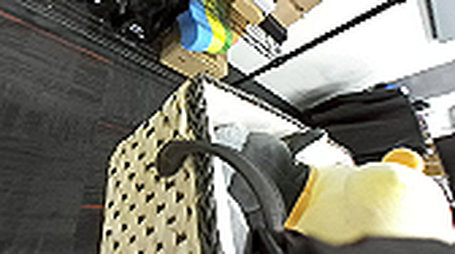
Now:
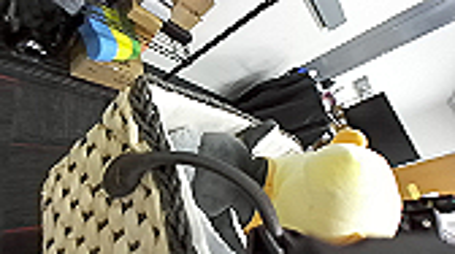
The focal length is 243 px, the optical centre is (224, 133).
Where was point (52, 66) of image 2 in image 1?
[145, 51]
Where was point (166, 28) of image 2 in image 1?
[266, 22]
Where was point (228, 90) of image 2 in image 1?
[300, 98]
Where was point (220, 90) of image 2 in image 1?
[291, 97]
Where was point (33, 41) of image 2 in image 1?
[136, 25]
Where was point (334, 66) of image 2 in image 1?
[428, 87]
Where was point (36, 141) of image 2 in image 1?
[119, 123]
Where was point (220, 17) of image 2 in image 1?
[313, 18]
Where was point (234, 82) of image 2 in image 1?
[308, 90]
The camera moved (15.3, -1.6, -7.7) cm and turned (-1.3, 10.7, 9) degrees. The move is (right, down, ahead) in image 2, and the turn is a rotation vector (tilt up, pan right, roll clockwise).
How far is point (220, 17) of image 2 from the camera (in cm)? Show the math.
Match in image 1: (313, 18)
Lens distortion: small
Corrected for the turn = (313, 18) rotated by (1.3, -10.7, -9) degrees = (247, 8)
Parallax in x = 247 - 220 = 27 px
Pixels from centre = 247 - 224 = 23 px
Depth = (focal length * move right - pixels from centre * move ahead) / parallax = (243 * 15.3 - 23 * (-7.7)) / 27 = (3717.9 - (-177.1)) / 27 = 3895 / 27 = 144.3 cm
